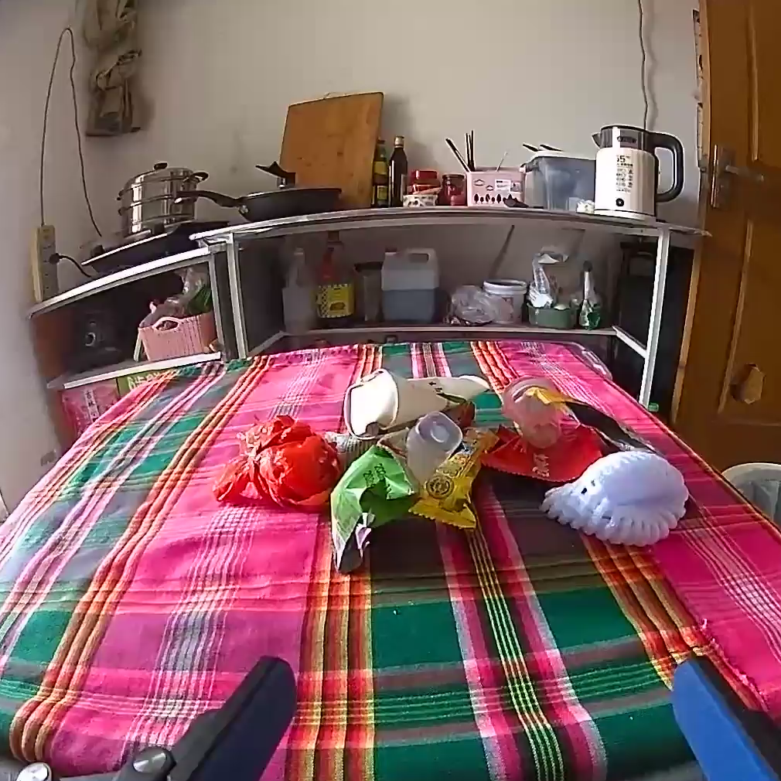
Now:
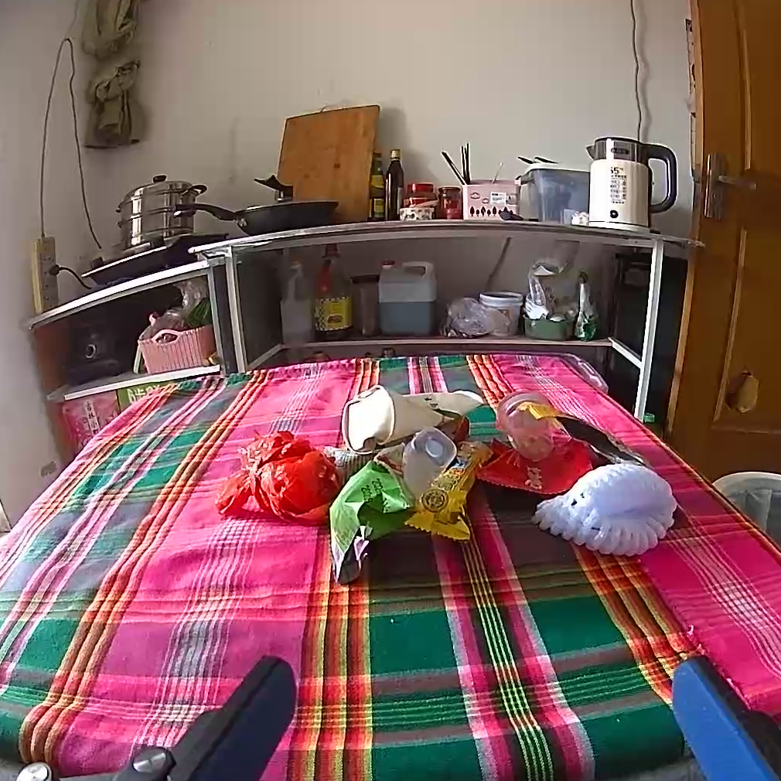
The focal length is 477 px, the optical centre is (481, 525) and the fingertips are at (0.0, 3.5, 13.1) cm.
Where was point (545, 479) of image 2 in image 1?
[553, 466]
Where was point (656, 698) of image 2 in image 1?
[668, 695]
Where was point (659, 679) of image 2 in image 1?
[672, 675]
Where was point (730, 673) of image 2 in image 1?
[744, 668]
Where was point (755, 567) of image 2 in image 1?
[768, 559]
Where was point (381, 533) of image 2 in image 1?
[383, 520]
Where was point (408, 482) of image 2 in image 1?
[412, 467]
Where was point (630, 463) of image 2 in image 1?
[641, 450]
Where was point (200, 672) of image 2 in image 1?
[195, 665]
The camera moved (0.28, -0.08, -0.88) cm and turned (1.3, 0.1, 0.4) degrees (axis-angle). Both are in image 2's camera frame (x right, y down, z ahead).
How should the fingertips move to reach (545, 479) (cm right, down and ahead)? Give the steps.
Match in image 1: (553, 466)
Lens distortion: small
Without the rotation = (553, 466) rotated by (-1.3, -0.1, -0.4) degrees = (552, 476)
Disparity in x = 552 - 545 = 7 px, too small to triangulate
Estimated depth ≈ 30.4 cm
Right of the camera = (x - centre x) * depth / focal length = (545 - 481) * 30.4 / 477 = 4.1 cm
Down from the camera = (y - centre y) * depth / focal length = (479 - 525) * 30.4 / 477 = -2.9 cm
Offset = (right, down, depth) - fingertips = (4.1, -2.9, 30.4) - (0.0, 3.5, 13.1) = (4.1, -6.4, 17.3) cm
If I closed now, would that point be between the fingertips? no
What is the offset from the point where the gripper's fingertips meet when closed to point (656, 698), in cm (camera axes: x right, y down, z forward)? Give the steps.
Match in image 1: (668, 695)
Lens distortion: too large to triangulate
Estimated depth ≈ 17.4 cm
Right of the camera ≈ 7.0 cm
Down from the camera ≈ 7.0 cm
Offset = (right, down, depth) - fingertips = (7.0, 7.0, 17.4) - (0.0, 3.5, 13.1) = (7.0, 3.5, 4.3) cm
If I closed now, would that point be between the fingertips? no
